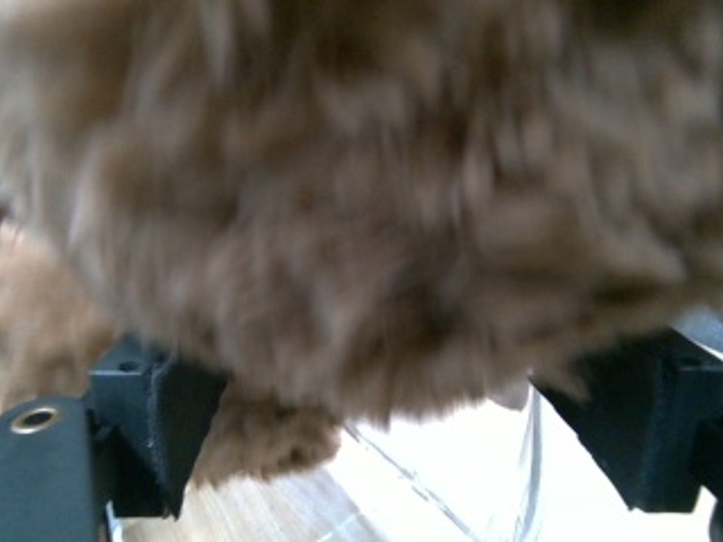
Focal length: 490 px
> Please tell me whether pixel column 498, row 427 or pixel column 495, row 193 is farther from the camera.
pixel column 498, row 427
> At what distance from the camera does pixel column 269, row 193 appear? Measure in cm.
6.9 centimeters
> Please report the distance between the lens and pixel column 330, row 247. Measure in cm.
6.5 centimeters
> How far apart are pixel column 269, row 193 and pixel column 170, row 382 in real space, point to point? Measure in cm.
3.2 centimeters
